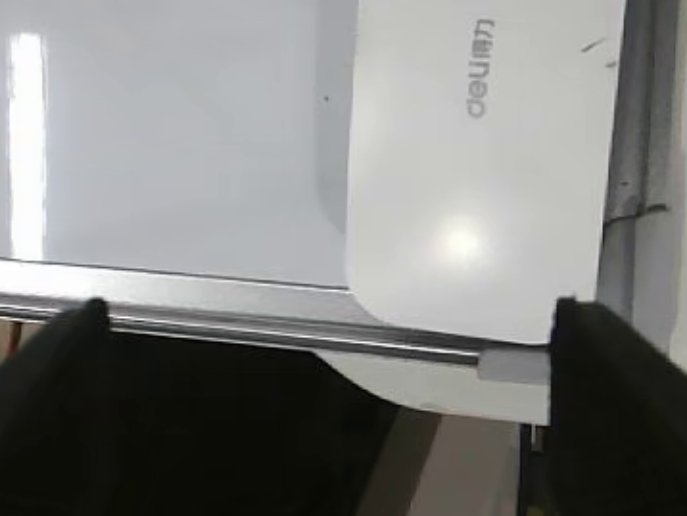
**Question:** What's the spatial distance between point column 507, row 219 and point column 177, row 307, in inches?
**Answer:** Approx. 4.4in

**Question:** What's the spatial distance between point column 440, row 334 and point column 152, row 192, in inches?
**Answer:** Approx. 3.8in

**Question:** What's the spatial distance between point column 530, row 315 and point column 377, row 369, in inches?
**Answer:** Approx. 2.6in

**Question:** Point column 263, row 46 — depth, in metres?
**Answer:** Approx. 0.266m

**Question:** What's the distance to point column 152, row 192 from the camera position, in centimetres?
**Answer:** Approx. 28.5cm

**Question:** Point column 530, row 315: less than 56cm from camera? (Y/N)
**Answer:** Y

